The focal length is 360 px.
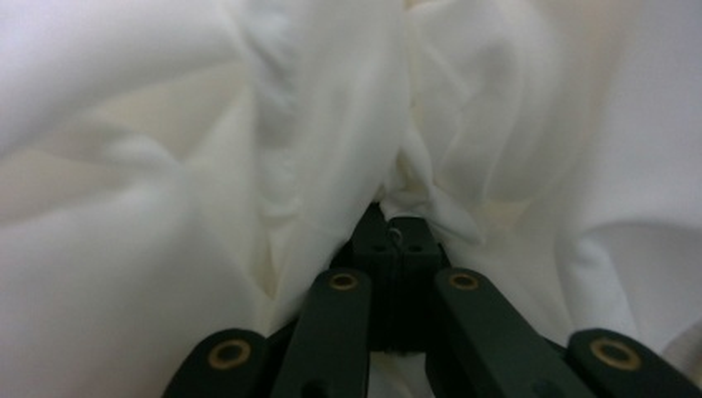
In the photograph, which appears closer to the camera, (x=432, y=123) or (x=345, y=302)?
(x=345, y=302)

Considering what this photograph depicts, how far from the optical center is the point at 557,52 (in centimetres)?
8.8

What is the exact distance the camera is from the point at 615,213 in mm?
88

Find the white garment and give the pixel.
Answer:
[249,166]

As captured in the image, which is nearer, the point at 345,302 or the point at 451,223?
the point at 345,302

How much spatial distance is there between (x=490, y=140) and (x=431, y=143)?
0.048ft

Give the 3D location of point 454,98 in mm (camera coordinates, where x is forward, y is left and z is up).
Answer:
(90, -26, 25)

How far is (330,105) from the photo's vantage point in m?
0.09

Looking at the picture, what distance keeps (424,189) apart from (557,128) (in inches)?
1.45

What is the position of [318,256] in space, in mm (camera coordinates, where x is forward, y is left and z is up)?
(82, 7, -13)

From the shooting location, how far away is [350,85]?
87 millimetres

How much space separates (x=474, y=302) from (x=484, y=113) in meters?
0.05

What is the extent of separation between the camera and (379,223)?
0.288 feet

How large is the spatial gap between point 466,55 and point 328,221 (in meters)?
0.05

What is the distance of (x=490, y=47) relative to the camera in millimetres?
88

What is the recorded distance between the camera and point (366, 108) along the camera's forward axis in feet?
0.28

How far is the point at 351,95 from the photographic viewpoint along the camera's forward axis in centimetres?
8.7
